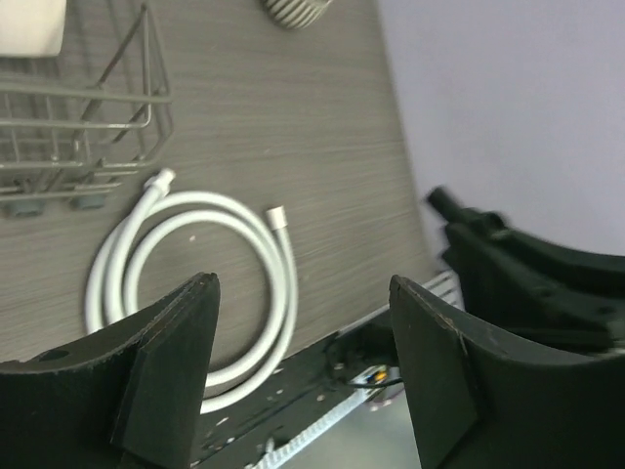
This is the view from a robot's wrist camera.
Say how far point (363, 154) is from point (98, 67). Report lengths in cm. Reply in plain English.
Answer:
Estimated: 43.7 cm.
Please report the distance between the lens and point (512, 259). Report lengths in cm. Reply in plain English.
Answer:
Roughly 26.8 cm from the viewpoint.
distance from point (282, 106) to point (349, 118)? Report lengths in cm. Reply in plain English.
Answer:
Estimated: 15.2 cm.
Depth reading at point (282, 106)? Report lengths in cm. Reply in plain English.
Answer:
About 57.7 cm from the camera.
Depth-wise, which is further back, point (98, 67) or point (349, 118)? Reply in plain English.
Answer:
Point (349, 118) lies farther out.
